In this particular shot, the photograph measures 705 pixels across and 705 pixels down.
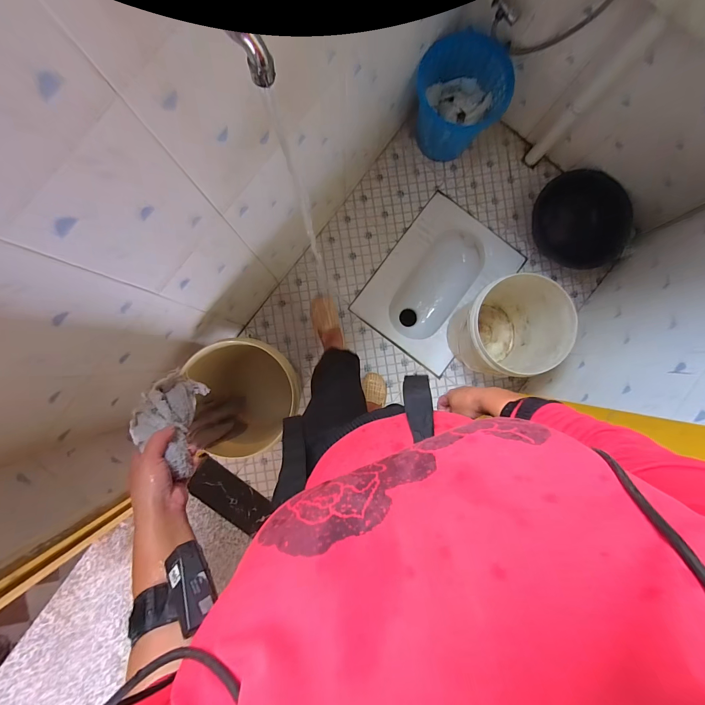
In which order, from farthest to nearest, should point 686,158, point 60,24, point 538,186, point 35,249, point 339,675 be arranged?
point 538,186
point 686,158
point 35,249
point 60,24
point 339,675

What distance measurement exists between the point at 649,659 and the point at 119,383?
35.00 inches

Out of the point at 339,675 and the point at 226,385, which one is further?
the point at 226,385

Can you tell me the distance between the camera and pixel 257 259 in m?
0.921

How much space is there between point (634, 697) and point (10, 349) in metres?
0.661

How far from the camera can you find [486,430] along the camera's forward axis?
0.726 feet

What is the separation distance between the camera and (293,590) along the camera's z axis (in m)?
0.173

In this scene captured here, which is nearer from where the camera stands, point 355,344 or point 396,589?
point 396,589

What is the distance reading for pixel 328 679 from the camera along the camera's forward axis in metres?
0.134

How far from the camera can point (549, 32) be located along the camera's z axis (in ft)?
2.785

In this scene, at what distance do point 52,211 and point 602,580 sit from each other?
568mm

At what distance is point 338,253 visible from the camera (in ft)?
3.884

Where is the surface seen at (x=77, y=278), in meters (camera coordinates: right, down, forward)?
(-0.396, -0.107, 0.473)

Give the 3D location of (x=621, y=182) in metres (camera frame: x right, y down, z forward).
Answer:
(0.868, -0.549, 1.061)

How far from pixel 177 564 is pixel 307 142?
30.99 inches

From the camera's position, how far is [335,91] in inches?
27.12

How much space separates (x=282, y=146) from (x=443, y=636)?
77.2 centimetres

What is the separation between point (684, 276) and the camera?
0.850 metres

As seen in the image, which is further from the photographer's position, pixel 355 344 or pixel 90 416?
pixel 355 344

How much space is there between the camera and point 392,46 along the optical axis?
2.474ft

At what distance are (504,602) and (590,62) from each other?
1228 mm

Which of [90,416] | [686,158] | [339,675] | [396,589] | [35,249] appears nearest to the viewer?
[339,675]

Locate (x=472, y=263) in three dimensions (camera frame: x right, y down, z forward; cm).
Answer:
(45.6, -33.8, 124.4)
